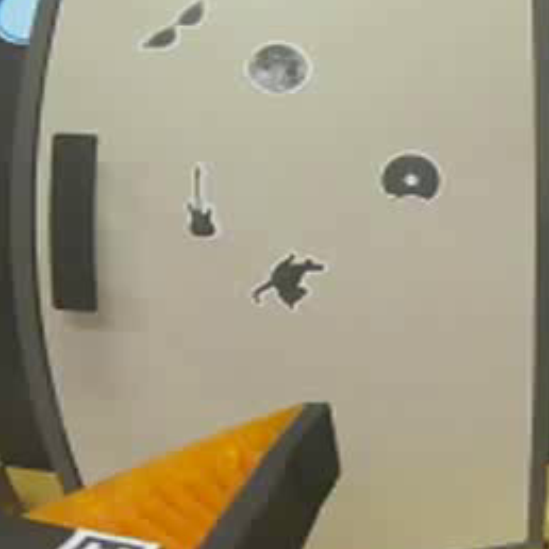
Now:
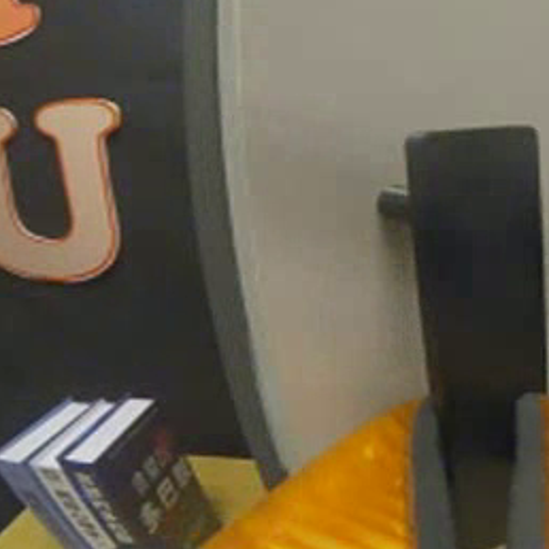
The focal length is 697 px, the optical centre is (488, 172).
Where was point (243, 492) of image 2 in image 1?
[49, 496]
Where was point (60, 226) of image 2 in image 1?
out of view
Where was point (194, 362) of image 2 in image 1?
[3, 374]
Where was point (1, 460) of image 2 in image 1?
out of view
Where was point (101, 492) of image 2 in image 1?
out of view
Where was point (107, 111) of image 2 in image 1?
out of view
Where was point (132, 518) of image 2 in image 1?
out of view
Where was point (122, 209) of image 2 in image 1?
out of view
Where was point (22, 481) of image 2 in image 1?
out of view
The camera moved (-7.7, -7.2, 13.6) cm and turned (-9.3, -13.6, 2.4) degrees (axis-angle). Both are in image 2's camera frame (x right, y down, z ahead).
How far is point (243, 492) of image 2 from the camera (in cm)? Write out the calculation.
In image 1: (49, 496)
Lens distortion: too large to triangulate
Estimated depth ≈ 73.9 cm
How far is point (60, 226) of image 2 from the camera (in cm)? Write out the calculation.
In image 1: out of view, so can't triangulate
Estimated depth ≈ 82.3 cm
